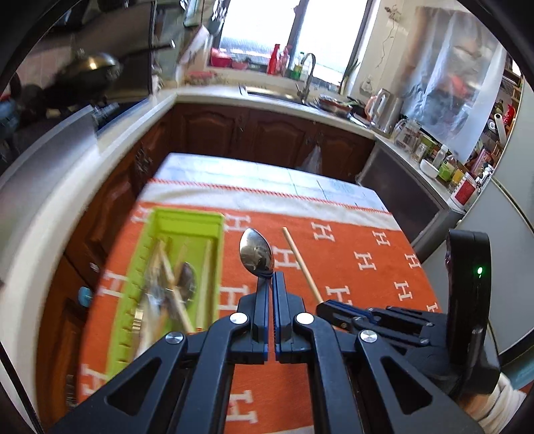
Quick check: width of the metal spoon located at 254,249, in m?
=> 0.019 meters
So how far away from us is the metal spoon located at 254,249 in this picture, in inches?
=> 4.8 inches
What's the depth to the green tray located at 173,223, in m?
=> 0.310 meters
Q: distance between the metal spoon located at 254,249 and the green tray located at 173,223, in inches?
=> 9.4 inches
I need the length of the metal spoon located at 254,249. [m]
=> 0.030 meters
